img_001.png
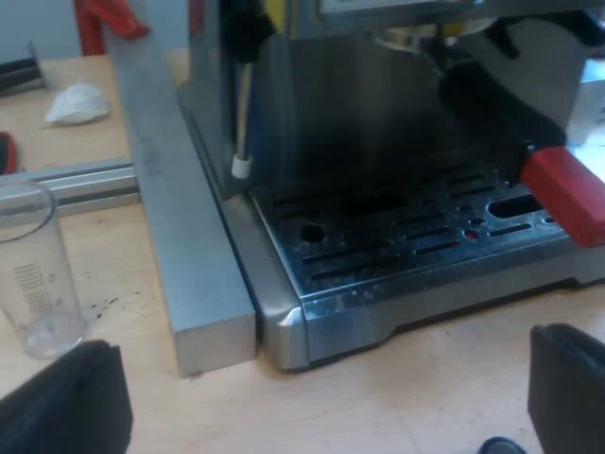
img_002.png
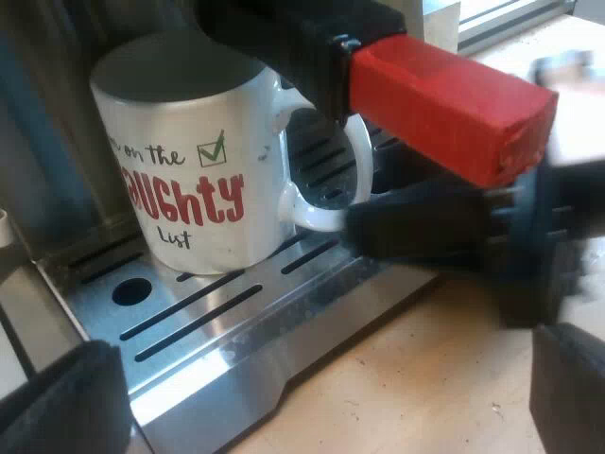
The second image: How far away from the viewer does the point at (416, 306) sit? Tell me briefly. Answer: 32.9cm, roughly.
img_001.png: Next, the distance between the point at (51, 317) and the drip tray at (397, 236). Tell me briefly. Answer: Close to 23.2cm.
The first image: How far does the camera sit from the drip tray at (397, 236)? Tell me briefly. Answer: About 40.6cm from the camera.
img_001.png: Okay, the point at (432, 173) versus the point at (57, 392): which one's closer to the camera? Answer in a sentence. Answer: The point at (57, 392) is nearer.
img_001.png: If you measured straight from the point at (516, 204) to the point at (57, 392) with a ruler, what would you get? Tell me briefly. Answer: About 40.7cm.
